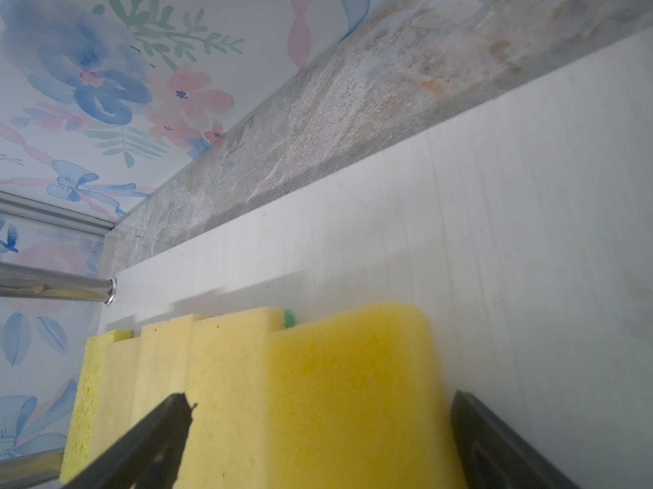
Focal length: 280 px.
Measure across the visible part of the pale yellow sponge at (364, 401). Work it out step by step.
Real span ≈ 6.9 cm
Edge pixels: (269, 402), (446, 401)
Span in the image = √((446 - 269)² + (402 - 401)²) = 177 px
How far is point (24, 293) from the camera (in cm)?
27.5
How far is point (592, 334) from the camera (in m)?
0.08
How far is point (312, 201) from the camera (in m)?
0.16
